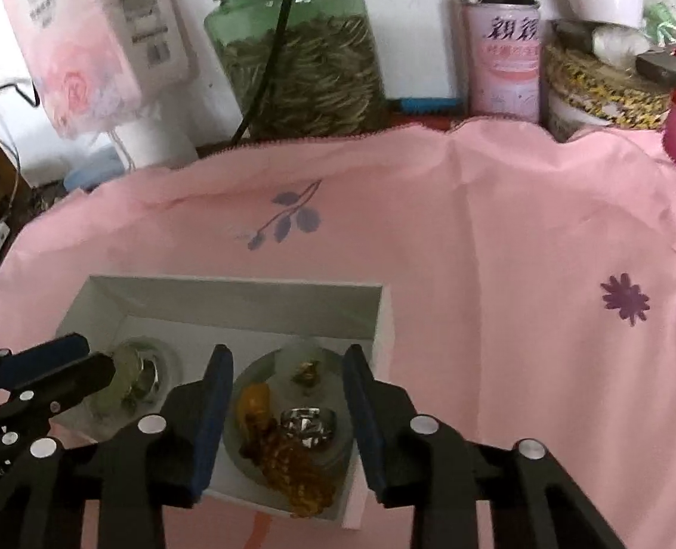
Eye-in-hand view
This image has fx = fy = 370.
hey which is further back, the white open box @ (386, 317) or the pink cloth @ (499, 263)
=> The pink cloth
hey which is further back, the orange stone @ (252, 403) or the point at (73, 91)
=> The point at (73, 91)
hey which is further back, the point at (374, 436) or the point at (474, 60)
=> The point at (474, 60)
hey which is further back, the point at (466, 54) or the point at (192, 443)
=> The point at (466, 54)
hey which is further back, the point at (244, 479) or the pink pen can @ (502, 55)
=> The pink pen can @ (502, 55)
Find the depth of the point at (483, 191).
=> 9.0 inches
